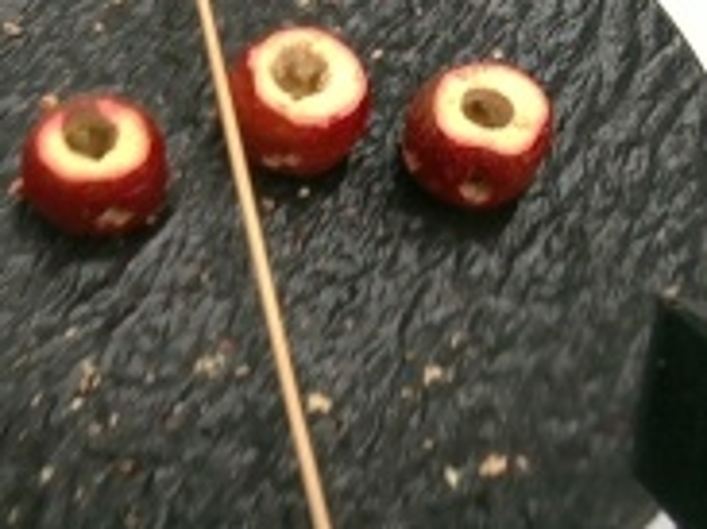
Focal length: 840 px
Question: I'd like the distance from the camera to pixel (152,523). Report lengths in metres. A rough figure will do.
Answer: 0.14 metres

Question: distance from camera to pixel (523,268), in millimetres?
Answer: 185 millimetres

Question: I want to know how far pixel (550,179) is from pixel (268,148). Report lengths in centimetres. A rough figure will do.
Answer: 6 centimetres

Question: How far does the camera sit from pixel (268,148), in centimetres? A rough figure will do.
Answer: 18 centimetres

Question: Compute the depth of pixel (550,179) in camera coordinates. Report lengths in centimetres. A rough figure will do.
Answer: 20 centimetres

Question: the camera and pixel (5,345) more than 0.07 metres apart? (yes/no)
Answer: Yes

